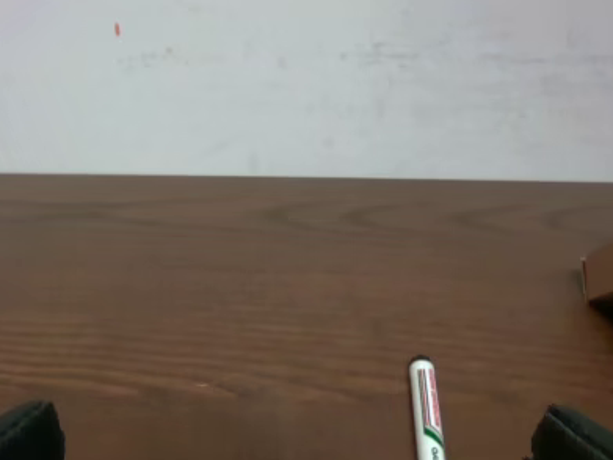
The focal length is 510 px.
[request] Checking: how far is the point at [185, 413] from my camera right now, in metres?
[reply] I'd estimate 0.31 m.
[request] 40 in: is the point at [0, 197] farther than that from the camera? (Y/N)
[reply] N
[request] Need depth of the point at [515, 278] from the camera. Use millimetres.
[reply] Roughly 439 mm.
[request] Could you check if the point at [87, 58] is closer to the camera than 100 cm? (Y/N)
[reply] Y
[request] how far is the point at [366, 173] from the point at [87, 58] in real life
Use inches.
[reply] approx 13 in
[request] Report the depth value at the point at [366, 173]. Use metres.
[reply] The camera is 0.61 m from the point at [366, 173].
